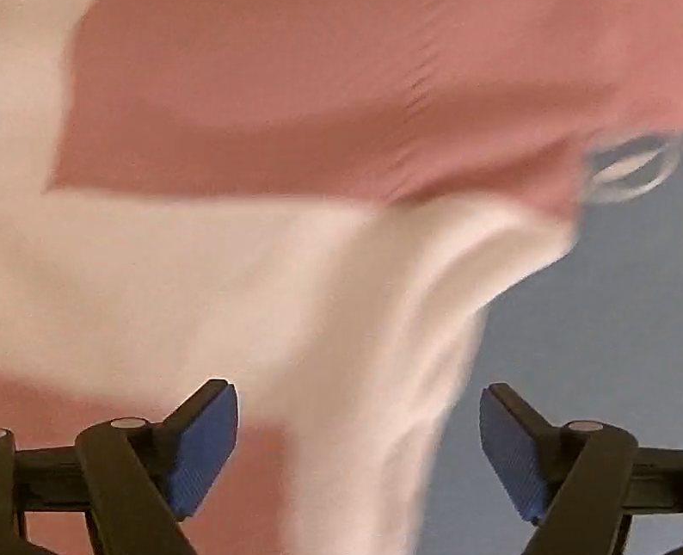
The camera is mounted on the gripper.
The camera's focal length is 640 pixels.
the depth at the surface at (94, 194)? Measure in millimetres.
308 millimetres

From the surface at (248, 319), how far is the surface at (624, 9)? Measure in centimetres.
26.5 centimetres

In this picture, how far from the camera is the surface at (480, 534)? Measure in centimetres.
30.0 centimetres

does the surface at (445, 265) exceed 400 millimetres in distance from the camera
No

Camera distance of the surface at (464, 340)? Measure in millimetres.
313 millimetres

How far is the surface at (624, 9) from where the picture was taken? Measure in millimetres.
310 millimetres

